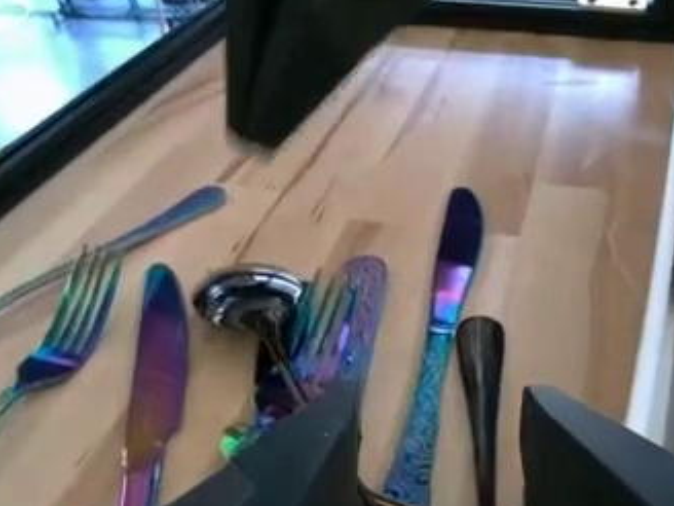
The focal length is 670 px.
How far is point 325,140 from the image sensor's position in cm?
41.8

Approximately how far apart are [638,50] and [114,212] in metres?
0.392

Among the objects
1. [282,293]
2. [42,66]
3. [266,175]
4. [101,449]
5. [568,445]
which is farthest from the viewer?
[42,66]

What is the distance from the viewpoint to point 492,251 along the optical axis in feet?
1.047

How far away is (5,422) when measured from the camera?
0.845 feet

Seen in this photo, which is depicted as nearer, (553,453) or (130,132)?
(553,453)

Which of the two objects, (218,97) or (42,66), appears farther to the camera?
(42,66)

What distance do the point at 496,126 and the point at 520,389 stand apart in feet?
0.706

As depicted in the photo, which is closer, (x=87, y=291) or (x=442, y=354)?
(x=442, y=354)

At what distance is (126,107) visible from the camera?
1.527 ft

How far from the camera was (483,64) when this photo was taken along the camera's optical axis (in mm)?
492

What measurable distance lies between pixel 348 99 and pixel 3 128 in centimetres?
203.8

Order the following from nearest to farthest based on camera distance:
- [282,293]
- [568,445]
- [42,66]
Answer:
[568,445] < [282,293] < [42,66]

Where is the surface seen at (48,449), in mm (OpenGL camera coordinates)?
(-105, -72, -245)

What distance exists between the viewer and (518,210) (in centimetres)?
34.4

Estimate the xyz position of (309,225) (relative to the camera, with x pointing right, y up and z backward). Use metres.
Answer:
(-0.014, 0.014, -0.348)

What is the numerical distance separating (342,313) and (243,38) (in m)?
0.141

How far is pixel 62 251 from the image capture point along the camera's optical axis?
0.345 m

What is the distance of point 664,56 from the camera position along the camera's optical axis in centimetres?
48.4

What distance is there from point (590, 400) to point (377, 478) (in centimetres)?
8.7

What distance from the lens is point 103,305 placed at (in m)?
0.306

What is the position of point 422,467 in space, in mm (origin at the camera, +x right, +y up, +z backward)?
(30, -74, -223)

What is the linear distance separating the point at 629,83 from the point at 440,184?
18.5cm
